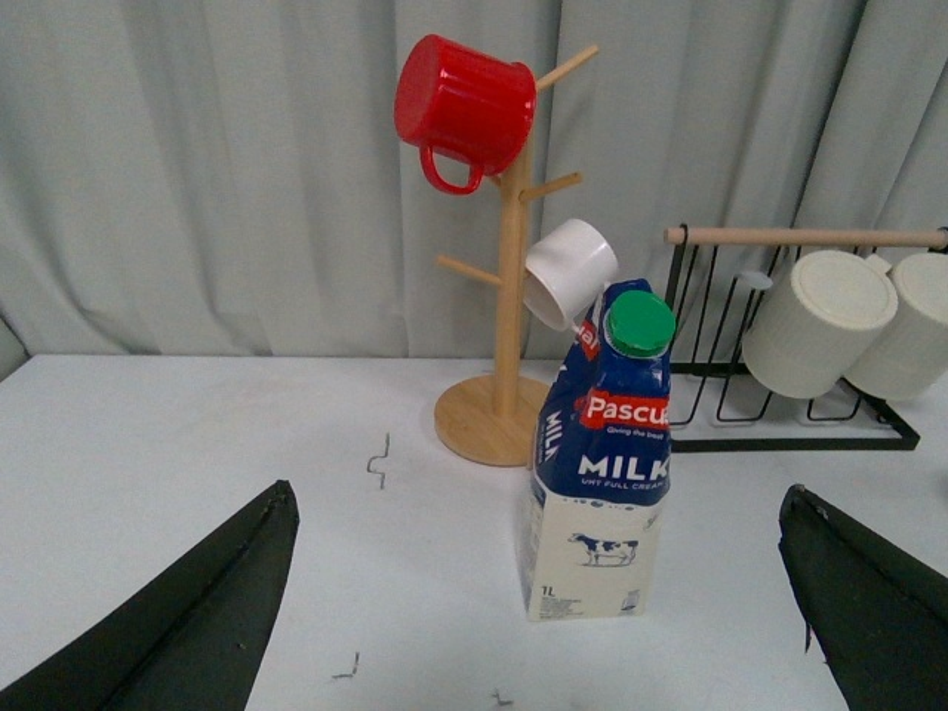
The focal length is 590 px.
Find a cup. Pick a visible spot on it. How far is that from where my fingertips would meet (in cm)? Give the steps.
Where the fingertips would meet: pixel (526, 489), depth: about 10.2 cm
Cup: pixel (465, 104), depth: about 35.2 cm
Ahead = object depth - fingertip depth = 35.2 - 10.2 = 25.0 cm
Right of the fingertips: about -1.4 cm
Down from the fingertips: about -17.7 cm
Distance = sqrt(ahead^2 + right^2 + down^2) = sqrt(25.0^2 + (-1.4)^2 + (-17.7)^2) = 30.7 cm
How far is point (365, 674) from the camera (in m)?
0.337
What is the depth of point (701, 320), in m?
0.569
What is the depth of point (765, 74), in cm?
46.5
